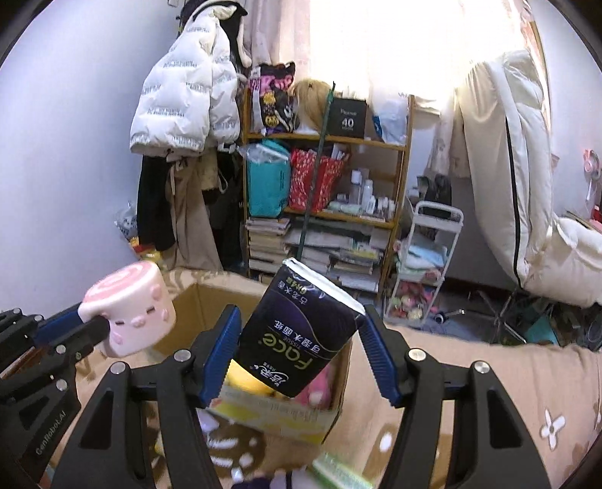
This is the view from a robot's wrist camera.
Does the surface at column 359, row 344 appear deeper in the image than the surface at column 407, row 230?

Nope.

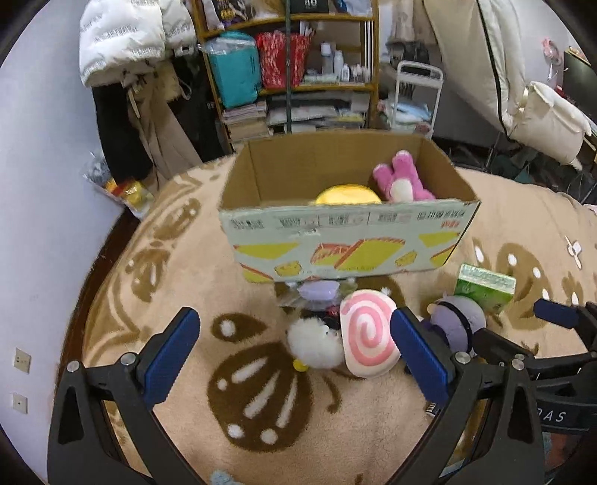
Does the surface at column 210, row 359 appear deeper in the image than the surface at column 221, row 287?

Nope.

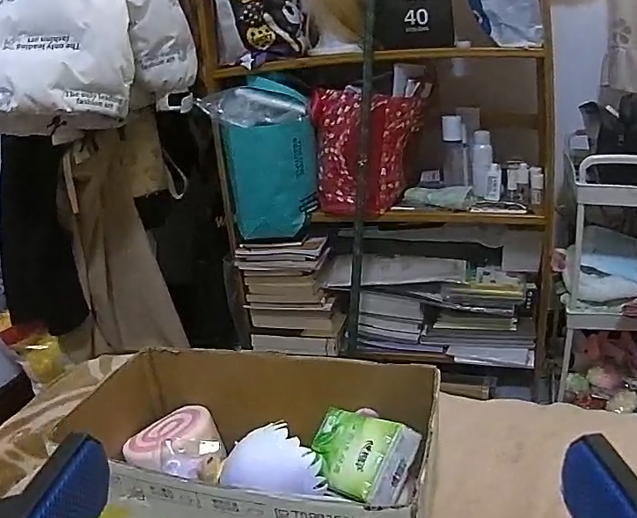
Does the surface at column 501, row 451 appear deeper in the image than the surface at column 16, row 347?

Nope.

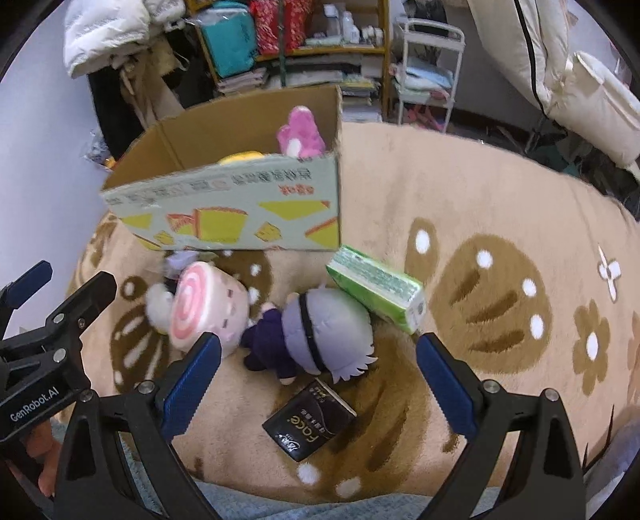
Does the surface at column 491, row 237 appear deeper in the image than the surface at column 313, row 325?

Yep.

